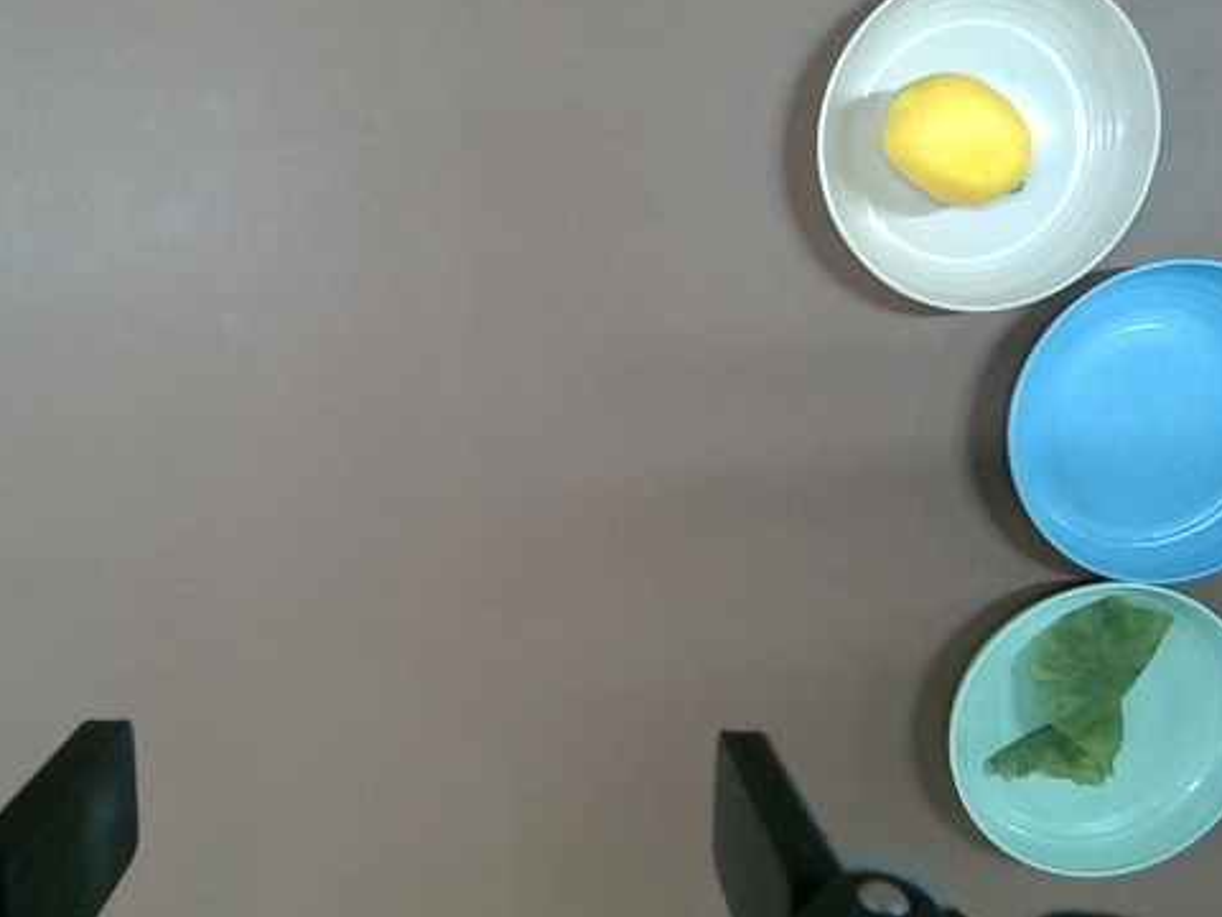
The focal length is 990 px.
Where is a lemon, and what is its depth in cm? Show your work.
Position in the image: (953, 141)
Edge pixels: (891, 101), (1024, 177)
Size in the image = sqrt((1024 - 891)**2 + (177 - 101)**2) = 153 px
True size ~ 8.1 cm
Depth = focal length * true size / size in the image = 990 * 8.1 / 153 = 52.4 cm
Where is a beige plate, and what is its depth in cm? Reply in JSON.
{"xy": [1080, 59], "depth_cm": 56.5}
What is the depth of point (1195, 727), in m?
0.635
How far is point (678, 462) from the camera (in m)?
0.611
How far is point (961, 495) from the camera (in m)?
0.616
